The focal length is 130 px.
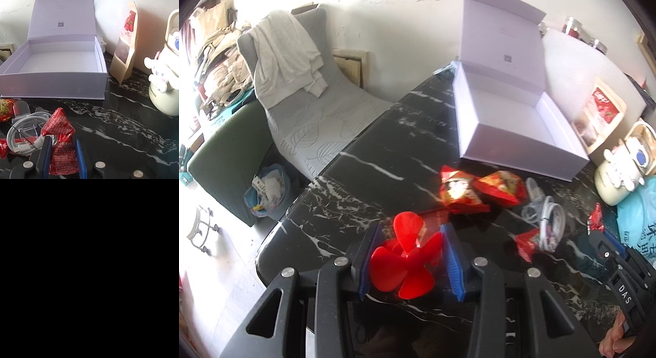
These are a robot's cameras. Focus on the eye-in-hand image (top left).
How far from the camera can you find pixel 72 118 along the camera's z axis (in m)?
0.207

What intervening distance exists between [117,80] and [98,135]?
15.1cm

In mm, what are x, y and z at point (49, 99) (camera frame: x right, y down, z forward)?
(-77, 19, 237)

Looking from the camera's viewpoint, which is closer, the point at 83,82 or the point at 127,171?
the point at 127,171

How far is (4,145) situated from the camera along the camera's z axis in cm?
13.6

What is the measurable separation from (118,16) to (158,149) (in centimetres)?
33.5

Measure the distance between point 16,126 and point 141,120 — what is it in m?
0.205

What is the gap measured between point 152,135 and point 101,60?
0.607ft

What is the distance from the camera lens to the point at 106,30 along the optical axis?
1.220 feet

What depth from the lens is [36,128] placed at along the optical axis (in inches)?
7.24

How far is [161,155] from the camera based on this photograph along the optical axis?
0.160 m

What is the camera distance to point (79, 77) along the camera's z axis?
21.4 cm

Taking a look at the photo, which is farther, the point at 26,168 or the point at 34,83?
the point at 34,83

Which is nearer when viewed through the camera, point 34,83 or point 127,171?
point 127,171

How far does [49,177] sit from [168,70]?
22.8cm

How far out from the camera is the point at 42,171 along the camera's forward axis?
61mm

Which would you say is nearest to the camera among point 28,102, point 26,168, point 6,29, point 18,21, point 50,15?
point 26,168

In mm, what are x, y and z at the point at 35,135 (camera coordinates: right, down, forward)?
(-81, 70, 173)

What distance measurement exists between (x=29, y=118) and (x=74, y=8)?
397 mm

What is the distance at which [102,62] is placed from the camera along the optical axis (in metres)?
0.254

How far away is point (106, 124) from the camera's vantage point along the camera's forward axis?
0.203 metres

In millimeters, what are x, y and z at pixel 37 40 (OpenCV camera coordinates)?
(-160, -166, 372)

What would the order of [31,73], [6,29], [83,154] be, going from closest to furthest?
1. [83,154]
2. [31,73]
3. [6,29]
